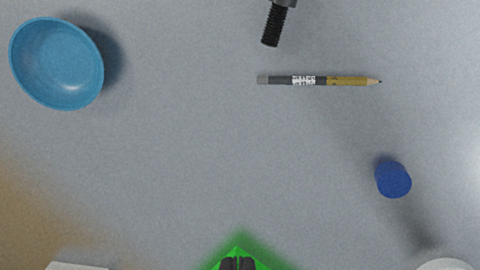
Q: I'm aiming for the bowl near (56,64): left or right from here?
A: Left
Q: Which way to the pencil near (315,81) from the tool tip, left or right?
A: Right
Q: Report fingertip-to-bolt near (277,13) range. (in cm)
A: Roughly 29 centimeters
